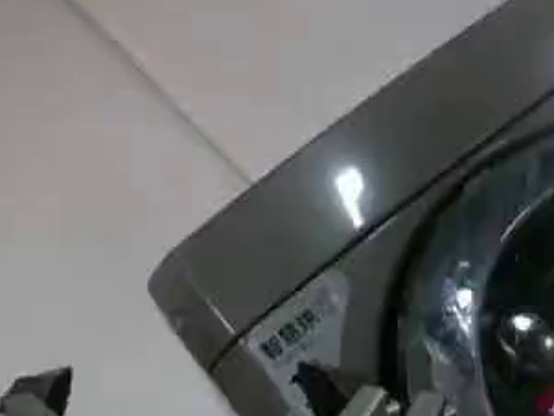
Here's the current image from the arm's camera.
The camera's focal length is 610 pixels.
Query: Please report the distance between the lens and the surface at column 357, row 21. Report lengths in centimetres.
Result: 196.9 centimetres
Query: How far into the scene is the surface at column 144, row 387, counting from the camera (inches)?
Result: 53.2 inches
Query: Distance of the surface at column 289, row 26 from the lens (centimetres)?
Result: 198.9 centimetres
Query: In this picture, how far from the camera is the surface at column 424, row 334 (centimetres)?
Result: 56.5 centimetres
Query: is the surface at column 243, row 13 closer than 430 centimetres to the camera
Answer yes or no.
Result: Yes
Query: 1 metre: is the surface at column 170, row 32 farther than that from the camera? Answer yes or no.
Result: Yes
